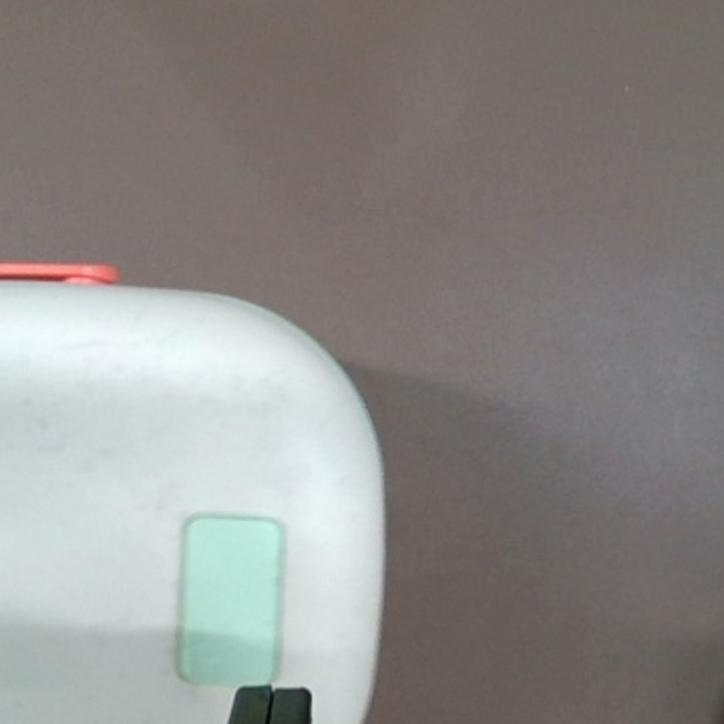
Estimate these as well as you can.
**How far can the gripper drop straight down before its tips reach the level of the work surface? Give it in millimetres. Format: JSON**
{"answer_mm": 224}

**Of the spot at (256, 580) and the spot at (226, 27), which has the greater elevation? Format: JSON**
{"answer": "spot at (256, 580)"}

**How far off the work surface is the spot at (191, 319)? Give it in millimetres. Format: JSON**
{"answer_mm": 170}

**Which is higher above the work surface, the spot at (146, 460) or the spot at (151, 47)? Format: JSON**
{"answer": "spot at (146, 460)"}

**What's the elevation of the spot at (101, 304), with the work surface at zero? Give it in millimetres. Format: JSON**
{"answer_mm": 169}

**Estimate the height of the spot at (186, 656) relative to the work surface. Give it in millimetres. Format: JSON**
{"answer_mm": 180}

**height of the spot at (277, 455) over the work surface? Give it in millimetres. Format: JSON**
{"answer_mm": 178}

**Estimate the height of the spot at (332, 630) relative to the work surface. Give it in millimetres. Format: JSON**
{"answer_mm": 174}

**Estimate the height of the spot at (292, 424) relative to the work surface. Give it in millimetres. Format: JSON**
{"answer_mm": 176}

